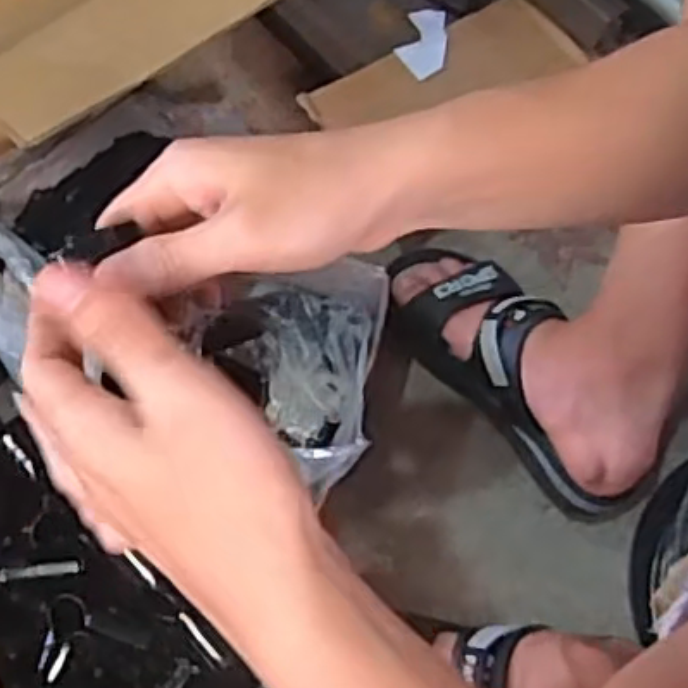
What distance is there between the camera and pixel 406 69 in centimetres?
86.6

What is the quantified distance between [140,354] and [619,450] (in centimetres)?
48.2

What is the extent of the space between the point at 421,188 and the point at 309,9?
22.47 inches

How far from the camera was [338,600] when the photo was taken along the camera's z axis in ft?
1.01

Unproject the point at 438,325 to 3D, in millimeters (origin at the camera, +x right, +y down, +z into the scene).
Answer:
(74, -15, 786)

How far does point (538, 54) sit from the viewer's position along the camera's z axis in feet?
2.99

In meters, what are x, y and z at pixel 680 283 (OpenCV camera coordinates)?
(0.228, -0.041, 0.685)

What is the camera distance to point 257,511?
0.31 metres

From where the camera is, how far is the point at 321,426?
79.9 cm

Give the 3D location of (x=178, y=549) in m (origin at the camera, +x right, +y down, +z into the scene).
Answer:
(-0.053, 0.065, 0.325)

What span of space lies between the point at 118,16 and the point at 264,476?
526 mm

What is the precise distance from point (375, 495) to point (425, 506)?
1.56 inches

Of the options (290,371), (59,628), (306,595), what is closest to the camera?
(306,595)

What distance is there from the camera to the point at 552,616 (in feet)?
2.51

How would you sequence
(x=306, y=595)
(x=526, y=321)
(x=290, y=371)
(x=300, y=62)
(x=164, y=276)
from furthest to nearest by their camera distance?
(x=300, y=62), (x=290, y=371), (x=526, y=321), (x=164, y=276), (x=306, y=595)

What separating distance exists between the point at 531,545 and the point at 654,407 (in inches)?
6.11

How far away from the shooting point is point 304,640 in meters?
0.30

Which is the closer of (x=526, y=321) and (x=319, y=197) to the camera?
(x=319, y=197)

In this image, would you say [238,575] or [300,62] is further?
[300,62]

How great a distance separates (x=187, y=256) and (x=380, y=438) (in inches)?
17.81

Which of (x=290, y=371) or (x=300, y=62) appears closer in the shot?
(x=290, y=371)

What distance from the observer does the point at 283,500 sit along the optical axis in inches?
12.30

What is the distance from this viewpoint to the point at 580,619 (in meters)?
0.76
